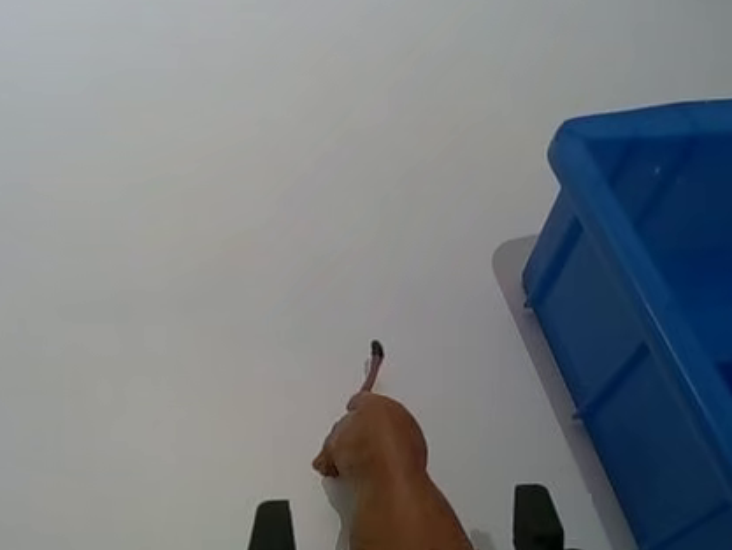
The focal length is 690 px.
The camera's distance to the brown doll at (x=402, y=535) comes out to 15.6 cm.
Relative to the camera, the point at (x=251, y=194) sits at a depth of 27.7 cm.
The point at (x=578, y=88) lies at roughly 34.9 cm from the camera.
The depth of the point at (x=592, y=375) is 22.4 cm.
